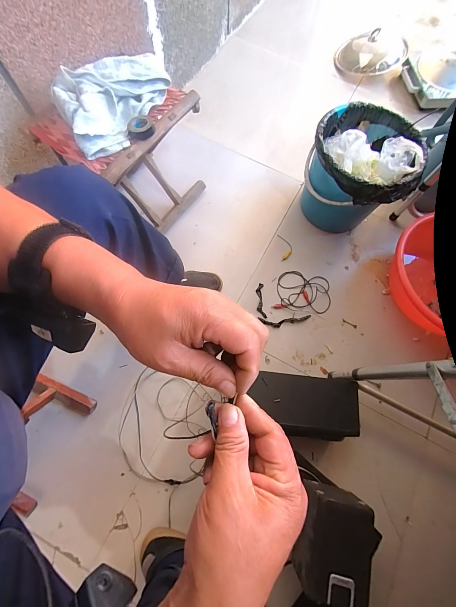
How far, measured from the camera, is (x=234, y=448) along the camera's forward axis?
19.0cm

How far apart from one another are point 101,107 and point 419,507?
1.146 meters

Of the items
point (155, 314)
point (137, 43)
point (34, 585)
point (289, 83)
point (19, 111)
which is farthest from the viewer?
point (289, 83)

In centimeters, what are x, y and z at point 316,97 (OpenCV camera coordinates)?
(34.4, -79.8, 103.5)

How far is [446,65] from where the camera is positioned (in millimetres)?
969

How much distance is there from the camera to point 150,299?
0.201 meters

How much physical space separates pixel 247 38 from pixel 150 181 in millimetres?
784

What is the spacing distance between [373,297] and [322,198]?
32.6 cm

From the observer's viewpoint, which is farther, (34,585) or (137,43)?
(137,43)

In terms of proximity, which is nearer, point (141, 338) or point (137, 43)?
point (141, 338)

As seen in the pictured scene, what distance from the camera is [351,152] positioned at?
2.169ft

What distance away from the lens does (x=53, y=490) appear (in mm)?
615

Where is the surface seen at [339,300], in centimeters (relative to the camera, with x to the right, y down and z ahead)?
(32.8, -0.8, 78.8)

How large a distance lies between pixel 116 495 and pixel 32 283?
61.1cm

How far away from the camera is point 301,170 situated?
90.1 cm

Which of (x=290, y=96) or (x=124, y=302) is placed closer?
(x=124, y=302)

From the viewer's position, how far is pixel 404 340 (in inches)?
29.78

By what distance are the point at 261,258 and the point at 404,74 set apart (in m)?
0.913

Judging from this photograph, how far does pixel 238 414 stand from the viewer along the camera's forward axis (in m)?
0.204

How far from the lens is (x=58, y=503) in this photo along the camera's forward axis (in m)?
0.608

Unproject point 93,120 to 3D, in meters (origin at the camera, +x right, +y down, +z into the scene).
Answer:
(-0.269, -0.366, 0.533)

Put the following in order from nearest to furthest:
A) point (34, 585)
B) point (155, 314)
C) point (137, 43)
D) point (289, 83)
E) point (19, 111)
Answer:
point (155, 314) → point (34, 585) → point (19, 111) → point (137, 43) → point (289, 83)

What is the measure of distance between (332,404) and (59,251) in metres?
0.743
